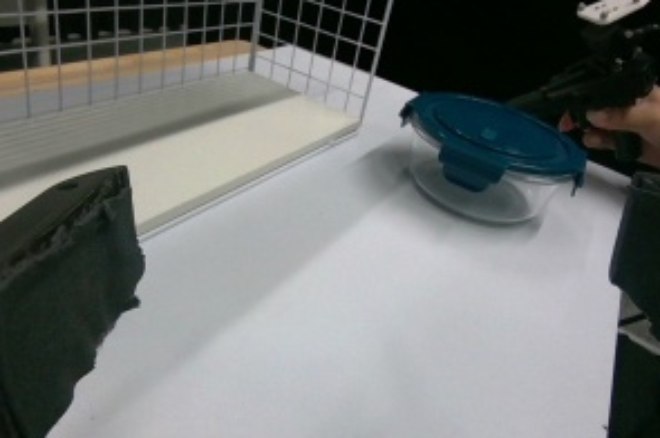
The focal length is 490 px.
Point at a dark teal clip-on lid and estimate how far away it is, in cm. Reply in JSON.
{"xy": [495, 141], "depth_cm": 41.2}
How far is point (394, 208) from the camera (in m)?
0.397
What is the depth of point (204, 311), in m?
0.262
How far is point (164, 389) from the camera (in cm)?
21.8
